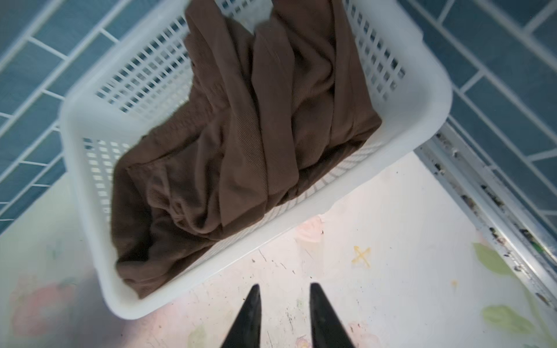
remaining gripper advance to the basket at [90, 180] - 15.6 centimetres.
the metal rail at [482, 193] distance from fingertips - 30.6 centimetres.
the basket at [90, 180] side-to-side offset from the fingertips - 23.4 centimetres to the left.
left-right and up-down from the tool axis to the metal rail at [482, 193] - 26.0 centimetres to the right, 3.9 centimetres down.
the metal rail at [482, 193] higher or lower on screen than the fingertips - Higher.
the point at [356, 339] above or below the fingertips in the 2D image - Below.
